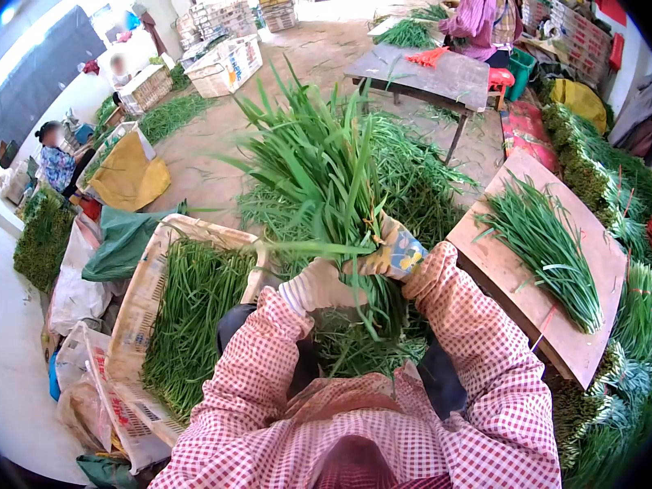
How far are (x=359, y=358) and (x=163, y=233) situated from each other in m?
0.787

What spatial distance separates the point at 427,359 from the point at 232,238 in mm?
594

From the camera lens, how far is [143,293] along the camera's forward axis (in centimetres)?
69.3

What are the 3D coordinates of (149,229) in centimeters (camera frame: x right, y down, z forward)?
(-93.3, -7.3, 108.5)

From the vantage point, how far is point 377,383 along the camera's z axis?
0.412 m

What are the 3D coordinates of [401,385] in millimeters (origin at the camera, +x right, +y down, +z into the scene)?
(159, 291, 443)

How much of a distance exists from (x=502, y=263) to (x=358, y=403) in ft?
1.394

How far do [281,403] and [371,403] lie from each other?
142mm

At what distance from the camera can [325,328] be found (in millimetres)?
831

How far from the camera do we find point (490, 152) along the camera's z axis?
1.072 metres

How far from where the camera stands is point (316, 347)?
0.819 m

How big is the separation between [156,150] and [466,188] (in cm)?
220.8

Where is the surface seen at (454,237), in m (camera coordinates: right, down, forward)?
(0.293, -0.015, 0.516)

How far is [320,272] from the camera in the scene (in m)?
0.333

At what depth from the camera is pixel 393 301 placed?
367 mm

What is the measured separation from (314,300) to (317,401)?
204mm

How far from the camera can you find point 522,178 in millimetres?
543

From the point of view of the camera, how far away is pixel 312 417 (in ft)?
1.093
